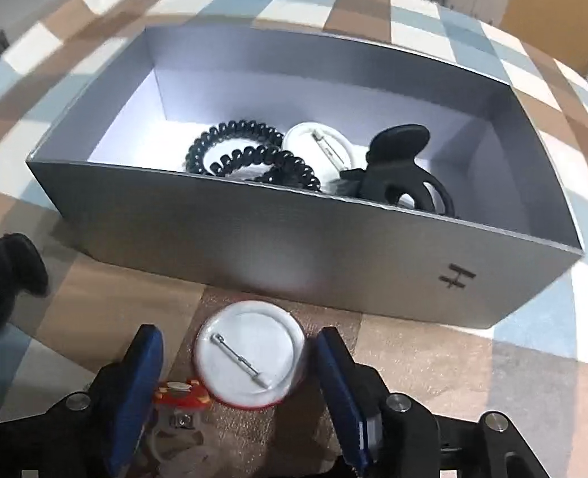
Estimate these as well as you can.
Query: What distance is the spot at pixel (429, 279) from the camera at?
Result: Maybe 106 millimetres.
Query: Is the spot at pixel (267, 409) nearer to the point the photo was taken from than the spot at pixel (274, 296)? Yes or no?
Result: Yes
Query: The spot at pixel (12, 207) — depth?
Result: 147 millimetres.
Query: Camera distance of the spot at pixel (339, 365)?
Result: Looks like 95 millimetres.
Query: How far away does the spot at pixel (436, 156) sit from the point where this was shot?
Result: 178 millimetres.
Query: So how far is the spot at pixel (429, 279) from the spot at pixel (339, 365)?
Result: Looks like 40 millimetres.
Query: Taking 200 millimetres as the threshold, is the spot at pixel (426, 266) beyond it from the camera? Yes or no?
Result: No
